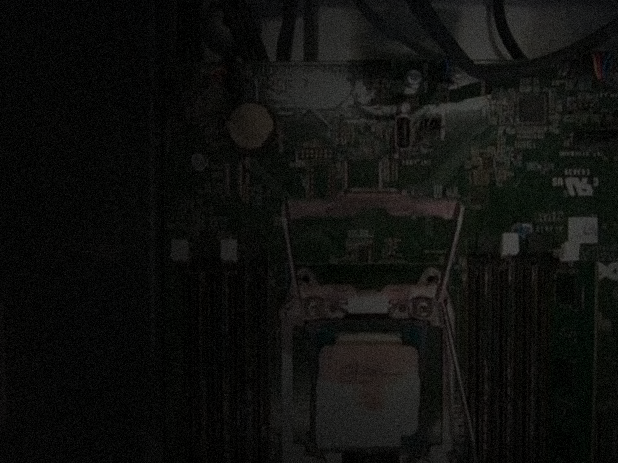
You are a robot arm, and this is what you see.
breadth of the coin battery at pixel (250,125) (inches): 0.9
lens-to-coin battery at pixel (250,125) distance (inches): 8.7
